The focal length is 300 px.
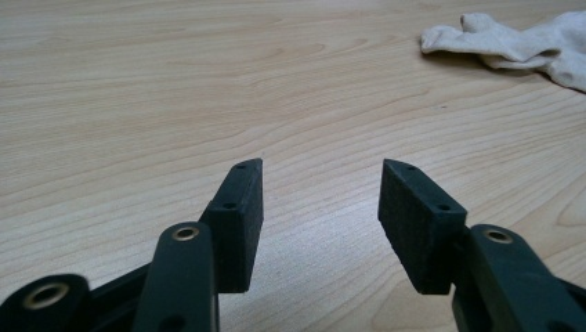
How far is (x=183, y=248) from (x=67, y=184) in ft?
0.434

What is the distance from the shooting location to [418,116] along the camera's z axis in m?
0.223

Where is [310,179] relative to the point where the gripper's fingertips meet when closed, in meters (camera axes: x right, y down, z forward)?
(0.000, 0.000, 0.059)

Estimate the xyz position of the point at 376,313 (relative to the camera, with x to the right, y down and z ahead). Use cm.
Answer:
(3.5, 6.2, 12.6)

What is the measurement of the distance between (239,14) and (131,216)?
24.9 cm

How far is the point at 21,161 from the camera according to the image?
16.1 centimetres

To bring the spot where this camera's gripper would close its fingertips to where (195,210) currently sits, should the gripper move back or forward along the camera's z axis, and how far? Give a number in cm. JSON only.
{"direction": "forward", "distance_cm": 3.8}

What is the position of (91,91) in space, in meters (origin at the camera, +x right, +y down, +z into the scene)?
(-0.139, -0.051, 0.206)

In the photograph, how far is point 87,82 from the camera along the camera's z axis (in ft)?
0.697

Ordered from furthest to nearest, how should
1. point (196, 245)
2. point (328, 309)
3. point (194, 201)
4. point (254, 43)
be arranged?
point (254, 43) → point (194, 201) → point (328, 309) → point (196, 245)

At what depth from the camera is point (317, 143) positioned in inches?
7.60

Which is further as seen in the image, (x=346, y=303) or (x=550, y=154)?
(x=550, y=154)

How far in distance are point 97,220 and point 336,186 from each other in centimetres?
12.3

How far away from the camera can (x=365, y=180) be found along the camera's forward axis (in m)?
0.176

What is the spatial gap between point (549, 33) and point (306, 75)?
0.904 ft

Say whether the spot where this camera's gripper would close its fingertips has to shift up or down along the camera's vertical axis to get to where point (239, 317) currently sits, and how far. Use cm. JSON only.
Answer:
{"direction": "down", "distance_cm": 5.3}

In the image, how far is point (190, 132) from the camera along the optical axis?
0.189 meters

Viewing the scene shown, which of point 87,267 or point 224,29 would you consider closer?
point 87,267

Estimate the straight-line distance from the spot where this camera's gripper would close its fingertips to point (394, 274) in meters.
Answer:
0.062

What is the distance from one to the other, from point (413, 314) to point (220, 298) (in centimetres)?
8.2

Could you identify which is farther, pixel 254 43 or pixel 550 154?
pixel 254 43

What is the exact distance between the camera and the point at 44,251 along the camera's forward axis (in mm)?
131

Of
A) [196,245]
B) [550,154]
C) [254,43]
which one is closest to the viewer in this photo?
[196,245]

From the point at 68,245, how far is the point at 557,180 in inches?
10.95

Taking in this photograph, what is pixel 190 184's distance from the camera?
16.2 centimetres

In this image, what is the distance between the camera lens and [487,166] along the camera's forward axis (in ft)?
0.635

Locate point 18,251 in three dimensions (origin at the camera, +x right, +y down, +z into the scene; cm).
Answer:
(-11.9, 3.7, 13.0)
